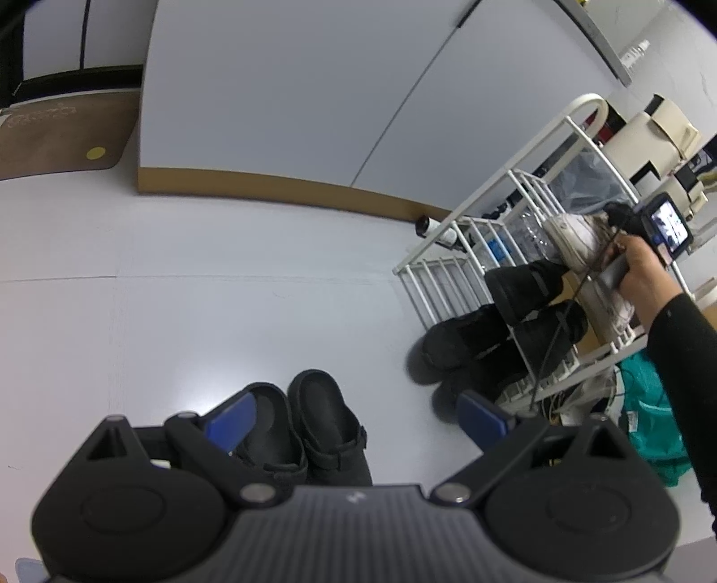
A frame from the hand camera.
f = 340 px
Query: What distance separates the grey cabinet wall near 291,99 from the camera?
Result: about 50.1 cm
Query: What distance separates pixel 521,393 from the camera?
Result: about 67.9 cm
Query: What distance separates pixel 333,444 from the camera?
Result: about 48.5 cm
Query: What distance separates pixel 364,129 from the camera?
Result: about 60.3 cm
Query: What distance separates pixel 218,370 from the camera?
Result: about 52.7 cm
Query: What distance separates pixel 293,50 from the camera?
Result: about 40.7 cm
